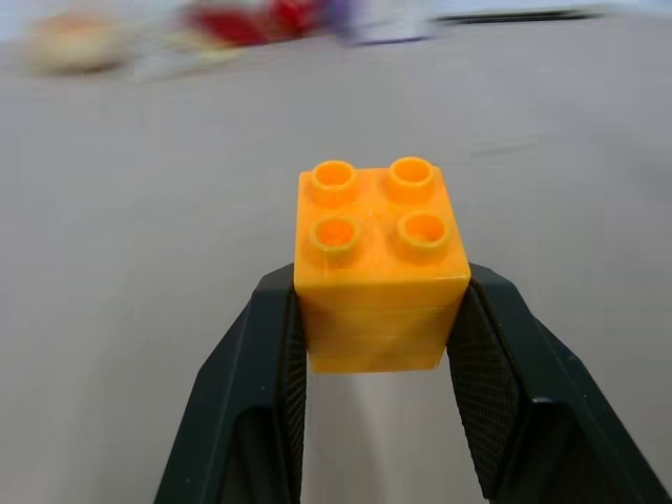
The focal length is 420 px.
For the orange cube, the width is thirty-two millimetres.
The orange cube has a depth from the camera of seventy-seven millimetres.
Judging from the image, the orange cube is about forty-six millimetres long.
